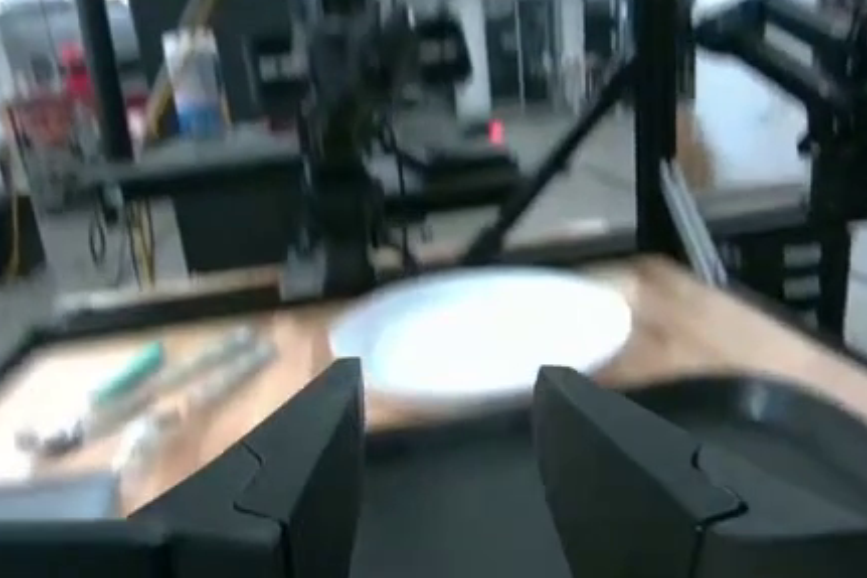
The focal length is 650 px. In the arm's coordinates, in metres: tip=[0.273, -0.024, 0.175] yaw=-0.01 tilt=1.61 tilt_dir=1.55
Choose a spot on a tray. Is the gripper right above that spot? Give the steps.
Tray: at (767, 431)
Going straight down, the gripper lands: below the picture
Error right in the picture: about 0.202 m
Error up in the picture: about 0.256 m
Picture right, in the arm's axes = (cos(yaw), sin(yaw)) = (cos(-0.01), sin(-0.01)) = (1.000, -0.010)
Picture up, in the arm's axes = (-sin(yaw), cos(yaw)) = (0.010, 1.000)
Move = error right * picture right + error up * picture up = 0.202 * (1.000, -0.010) + 0.256 * (0.010, 1.000) = (0.205, 0.254) m
Target = tip + move = (0.273, -0.024) + (0.205, 0.254) = (0.478, 0.230) m
Length of the move = sqrt(0.205^2 + 0.254^2) = 0.326 m
Lined up (within 0.02 m)? 0.326 >= 0.02, so no
